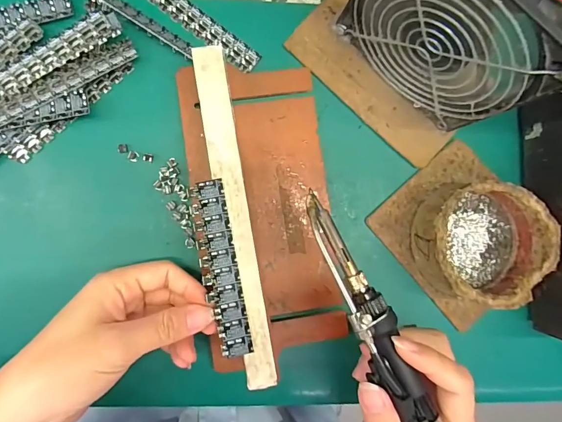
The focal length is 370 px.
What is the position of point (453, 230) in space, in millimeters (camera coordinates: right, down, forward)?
(124, 13, 289)

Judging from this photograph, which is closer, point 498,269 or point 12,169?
point 12,169

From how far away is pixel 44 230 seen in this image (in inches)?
10.13

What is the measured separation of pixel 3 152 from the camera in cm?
24.4

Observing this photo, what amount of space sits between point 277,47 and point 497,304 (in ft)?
0.77

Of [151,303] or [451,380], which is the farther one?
[151,303]

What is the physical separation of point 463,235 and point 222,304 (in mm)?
182

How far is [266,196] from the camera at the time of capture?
10.77 inches

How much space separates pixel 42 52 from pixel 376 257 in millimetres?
285

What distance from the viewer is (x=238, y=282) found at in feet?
0.78

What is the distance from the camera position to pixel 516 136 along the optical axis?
0.31 m

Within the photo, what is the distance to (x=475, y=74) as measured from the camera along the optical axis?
221mm

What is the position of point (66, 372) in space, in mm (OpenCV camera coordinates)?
(-106, 78, 182)

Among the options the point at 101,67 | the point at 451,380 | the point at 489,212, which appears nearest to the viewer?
the point at 451,380

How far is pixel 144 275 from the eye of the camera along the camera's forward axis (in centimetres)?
23.1

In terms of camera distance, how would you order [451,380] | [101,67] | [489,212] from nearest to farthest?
[451,380] → [101,67] → [489,212]

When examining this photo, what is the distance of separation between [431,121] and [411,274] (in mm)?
118

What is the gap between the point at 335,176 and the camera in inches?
11.34

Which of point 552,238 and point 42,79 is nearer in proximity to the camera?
point 42,79

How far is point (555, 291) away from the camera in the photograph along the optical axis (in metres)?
0.29

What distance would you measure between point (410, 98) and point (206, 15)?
16.9cm

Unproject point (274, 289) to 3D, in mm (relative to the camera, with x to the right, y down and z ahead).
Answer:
(-6, 56, 276)

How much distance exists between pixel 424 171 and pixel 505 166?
2.89 inches
